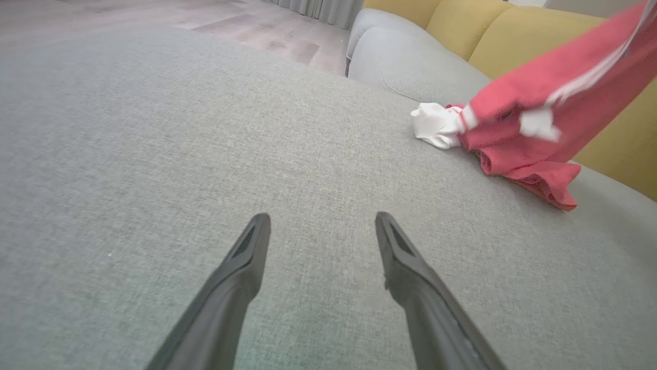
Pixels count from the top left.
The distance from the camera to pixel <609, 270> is 22.1 cm.
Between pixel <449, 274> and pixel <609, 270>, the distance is 17.4 cm.
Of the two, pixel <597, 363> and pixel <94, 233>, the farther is pixel <597, 363>.
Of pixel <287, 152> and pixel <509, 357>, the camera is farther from pixel <287, 152>.
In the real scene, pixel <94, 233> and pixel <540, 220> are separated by 33.2 cm, point to point.
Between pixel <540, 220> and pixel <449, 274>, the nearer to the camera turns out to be pixel <449, 274>.
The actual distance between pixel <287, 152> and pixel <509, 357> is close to 19.4 cm.
